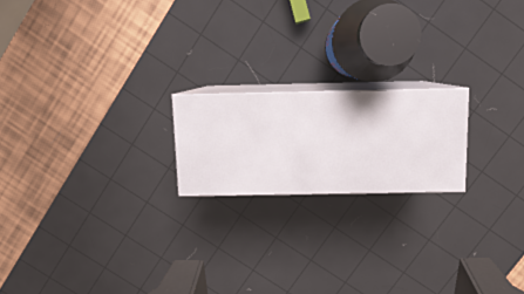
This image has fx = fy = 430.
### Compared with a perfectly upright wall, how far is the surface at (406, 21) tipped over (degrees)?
Approx. 90°.

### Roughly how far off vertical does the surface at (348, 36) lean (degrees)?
Approx. 22°.

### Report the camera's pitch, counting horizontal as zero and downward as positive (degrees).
Approx. 78°.

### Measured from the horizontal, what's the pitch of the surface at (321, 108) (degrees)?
Approx. 0°.

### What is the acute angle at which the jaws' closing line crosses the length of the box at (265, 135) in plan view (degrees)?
Approx. 0°.

